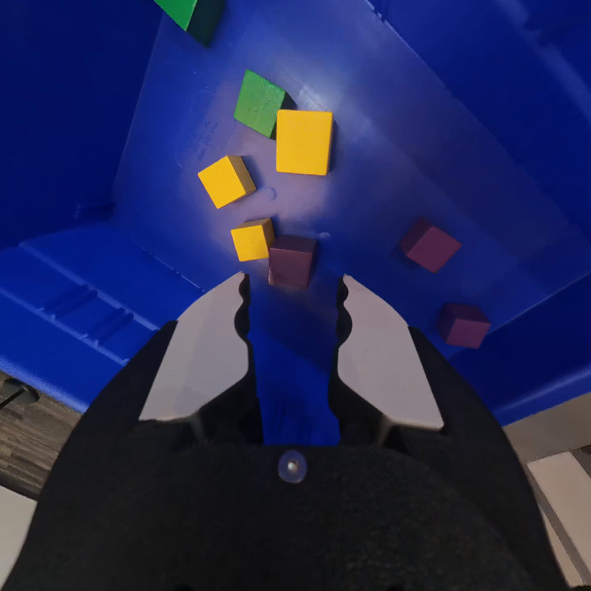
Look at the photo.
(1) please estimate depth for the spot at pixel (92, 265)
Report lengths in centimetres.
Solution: 15.4 cm, roughly.
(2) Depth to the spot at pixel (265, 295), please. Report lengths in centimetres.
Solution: It's about 18.7 cm away.
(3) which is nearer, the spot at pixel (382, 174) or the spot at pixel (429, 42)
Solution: That would be the spot at pixel (429, 42).
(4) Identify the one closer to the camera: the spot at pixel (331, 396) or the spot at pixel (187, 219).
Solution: The spot at pixel (331, 396).
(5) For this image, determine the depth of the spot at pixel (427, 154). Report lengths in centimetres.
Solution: Somewhere near 12.9 cm.
